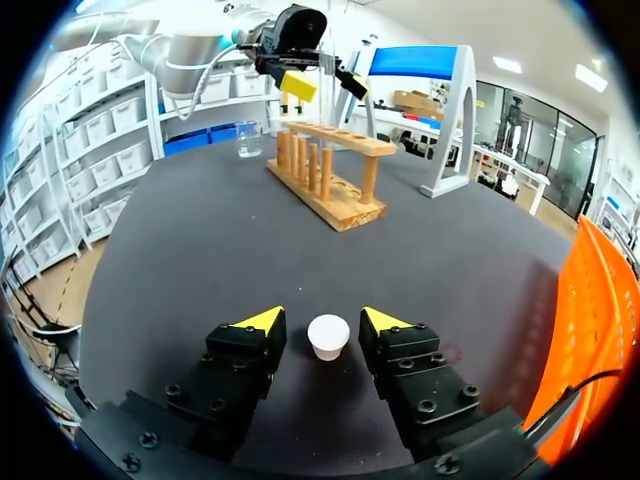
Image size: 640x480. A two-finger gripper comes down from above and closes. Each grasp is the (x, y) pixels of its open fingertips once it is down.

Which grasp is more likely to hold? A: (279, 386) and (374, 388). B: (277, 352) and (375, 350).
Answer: B

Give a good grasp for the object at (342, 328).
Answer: [[291, 342], [362, 348]]

